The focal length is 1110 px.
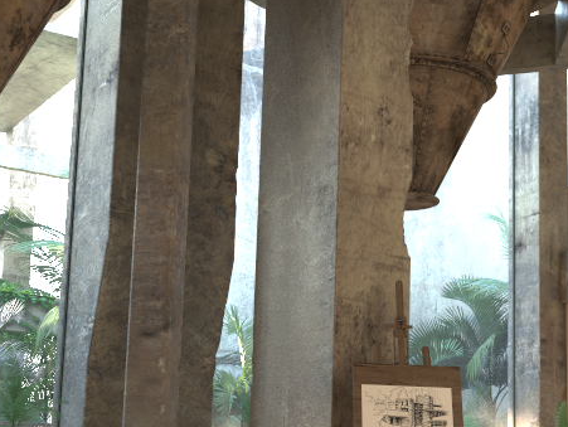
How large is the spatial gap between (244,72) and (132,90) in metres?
40.2

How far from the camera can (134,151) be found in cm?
1065

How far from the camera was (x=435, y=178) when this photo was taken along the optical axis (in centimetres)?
1139

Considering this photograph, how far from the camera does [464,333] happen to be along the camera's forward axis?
5648 cm

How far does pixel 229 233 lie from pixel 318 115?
3.41 metres

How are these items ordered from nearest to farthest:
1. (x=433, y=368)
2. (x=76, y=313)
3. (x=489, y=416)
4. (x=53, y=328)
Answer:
1. (x=433, y=368)
2. (x=76, y=313)
3. (x=53, y=328)
4. (x=489, y=416)

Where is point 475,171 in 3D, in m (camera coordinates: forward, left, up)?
(61.09, -10.53, 2.25)

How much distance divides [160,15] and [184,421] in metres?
4.09

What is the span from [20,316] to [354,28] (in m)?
40.5

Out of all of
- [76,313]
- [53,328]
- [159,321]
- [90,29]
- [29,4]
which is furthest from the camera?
[53,328]

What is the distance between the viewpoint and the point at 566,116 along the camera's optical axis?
1624 cm

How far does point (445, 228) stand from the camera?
5829 cm

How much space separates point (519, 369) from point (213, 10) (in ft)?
23.4

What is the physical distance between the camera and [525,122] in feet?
53.0

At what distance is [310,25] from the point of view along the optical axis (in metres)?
8.11

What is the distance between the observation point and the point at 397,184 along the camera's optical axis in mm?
7734

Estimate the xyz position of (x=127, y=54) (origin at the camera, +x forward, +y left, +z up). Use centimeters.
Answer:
(1081, 151, 152)

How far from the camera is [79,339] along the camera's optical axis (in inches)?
418

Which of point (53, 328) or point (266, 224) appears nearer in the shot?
point (266, 224)

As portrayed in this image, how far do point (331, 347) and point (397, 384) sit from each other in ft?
1.78

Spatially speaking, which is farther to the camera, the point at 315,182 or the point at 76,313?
the point at 76,313

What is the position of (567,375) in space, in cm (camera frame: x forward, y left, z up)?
(1535, -397, -228)

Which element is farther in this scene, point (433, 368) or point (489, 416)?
point (489, 416)
